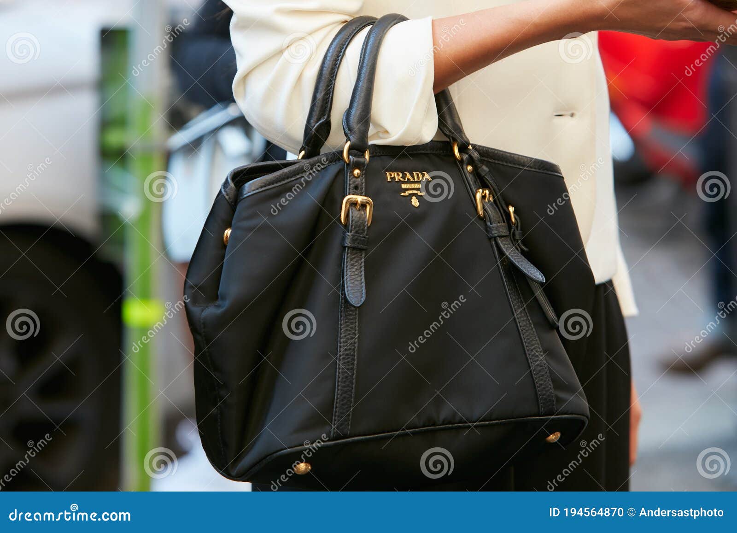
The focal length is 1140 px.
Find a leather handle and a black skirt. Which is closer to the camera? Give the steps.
Leather handle: pixel (329, 86), depth ~ 97.7 cm
Black skirt: pixel (602, 426), depth ~ 118.0 cm
Depths: 97.7 < 118.0
Answer: leather handle
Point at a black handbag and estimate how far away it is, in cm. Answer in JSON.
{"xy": [384, 306], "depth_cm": 96.3}
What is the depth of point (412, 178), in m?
0.99
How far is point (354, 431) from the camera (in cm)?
94.3
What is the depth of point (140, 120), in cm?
164.6
